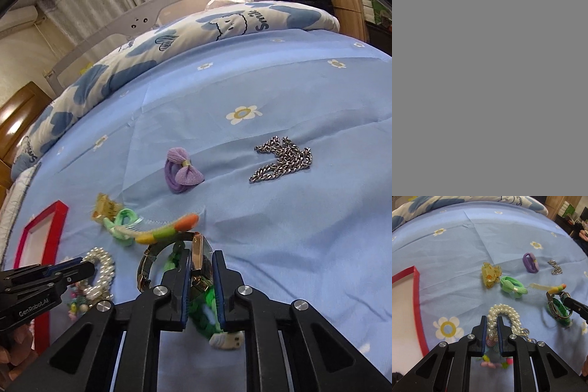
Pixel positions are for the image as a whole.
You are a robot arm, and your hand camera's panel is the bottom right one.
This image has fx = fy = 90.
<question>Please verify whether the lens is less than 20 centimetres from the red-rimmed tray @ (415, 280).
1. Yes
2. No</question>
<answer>1. Yes</answer>
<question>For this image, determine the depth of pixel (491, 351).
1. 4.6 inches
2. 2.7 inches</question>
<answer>1. 4.6 inches</answer>
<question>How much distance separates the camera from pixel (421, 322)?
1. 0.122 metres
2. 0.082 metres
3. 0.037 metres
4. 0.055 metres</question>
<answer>1. 0.122 metres</answer>
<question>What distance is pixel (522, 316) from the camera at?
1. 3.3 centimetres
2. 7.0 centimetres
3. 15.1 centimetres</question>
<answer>3. 15.1 centimetres</answer>
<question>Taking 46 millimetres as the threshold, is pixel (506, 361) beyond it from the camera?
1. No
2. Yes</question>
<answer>2. Yes</answer>
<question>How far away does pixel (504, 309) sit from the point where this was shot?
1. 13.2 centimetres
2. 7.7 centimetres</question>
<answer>1. 13.2 centimetres</answer>
